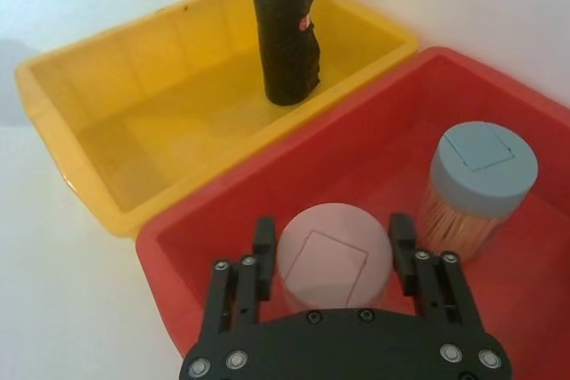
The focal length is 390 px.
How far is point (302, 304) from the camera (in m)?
0.154
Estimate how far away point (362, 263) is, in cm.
15.8
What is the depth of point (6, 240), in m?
0.273
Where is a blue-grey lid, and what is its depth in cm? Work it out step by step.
Location: (484, 169)
Opposite edges: (437, 152), (529, 187)
Size in the image = √((529 − 437)² + (187 − 152)²) = 98 px
True size ≈ 4.6 cm
Distance = focal length × true size / size in the image = 390 × 4.6 / 98 = 18.3 cm
